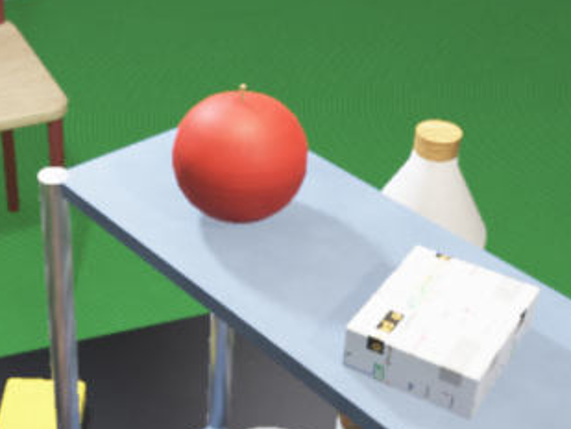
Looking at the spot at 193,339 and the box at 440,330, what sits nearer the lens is the box at 440,330.
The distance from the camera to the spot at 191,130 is sixty-three centimetres.
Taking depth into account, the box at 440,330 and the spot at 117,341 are fifty-five centimetres apart.
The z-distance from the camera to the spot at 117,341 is one hundred five centimetres.
